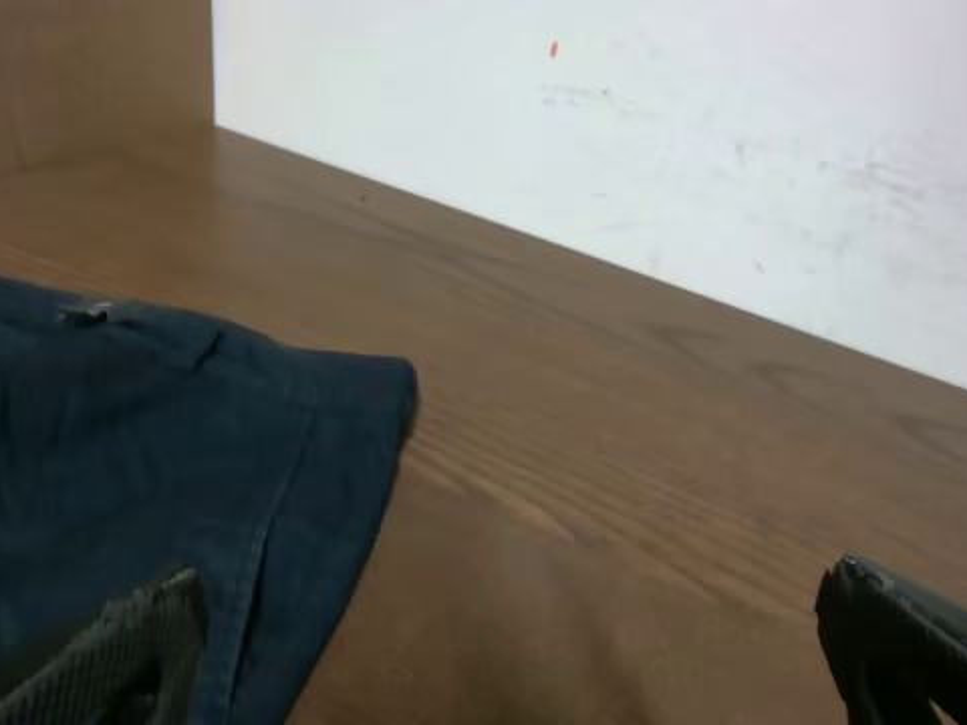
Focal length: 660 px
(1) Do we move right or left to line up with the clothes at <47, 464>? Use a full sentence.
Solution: The clothes at <47, 464> lies to the gripper's left.
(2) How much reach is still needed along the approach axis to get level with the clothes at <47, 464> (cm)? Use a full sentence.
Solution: Projected onto the approach axis, the distance from the fingertips to the clothes at <47, 464> comes to 16 centimeters.
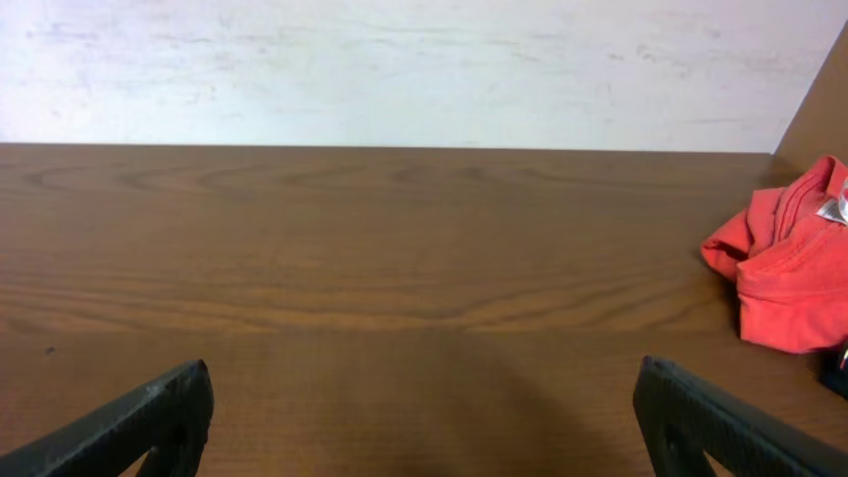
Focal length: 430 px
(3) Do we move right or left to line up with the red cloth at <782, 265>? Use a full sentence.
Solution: The red cloth at <782, 265> lies to the gripper's right.
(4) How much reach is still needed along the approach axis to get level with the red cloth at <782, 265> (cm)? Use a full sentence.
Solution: Projected onto the approach axis, the distance from the fingertips to the red cloth at <782, 265> comes to 21 centimeters.
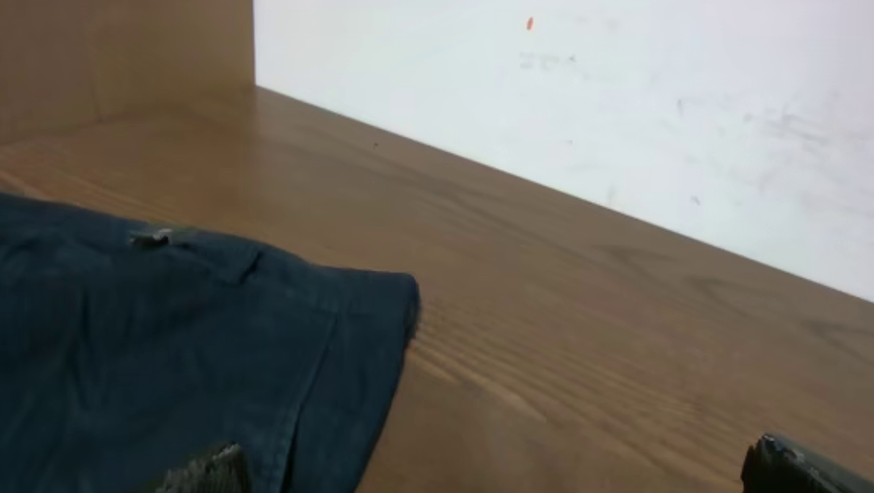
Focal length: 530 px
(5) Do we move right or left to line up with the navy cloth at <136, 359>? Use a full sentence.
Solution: The navy cloth at <136, 359> lies to the gripper's left.
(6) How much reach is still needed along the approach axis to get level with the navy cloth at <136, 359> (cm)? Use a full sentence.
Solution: Projected onto the approach axis, the distance from the fingertips to the navy cloth at <136, 359> comes to 16 centimeters.
